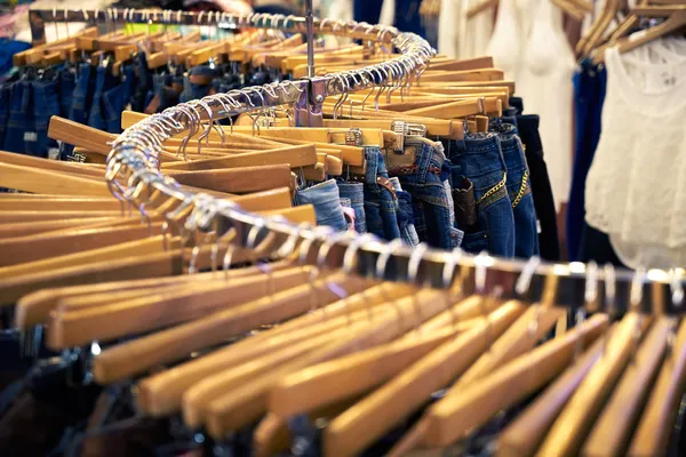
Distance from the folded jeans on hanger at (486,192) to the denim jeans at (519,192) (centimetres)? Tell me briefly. They're about 13 cm apart.
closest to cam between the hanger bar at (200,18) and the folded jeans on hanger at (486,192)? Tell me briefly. The nearer one is the folded jeans on hanger.
